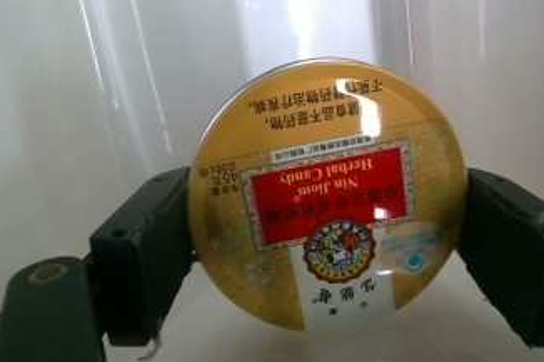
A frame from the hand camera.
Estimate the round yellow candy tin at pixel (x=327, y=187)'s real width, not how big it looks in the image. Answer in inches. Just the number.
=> 2.6
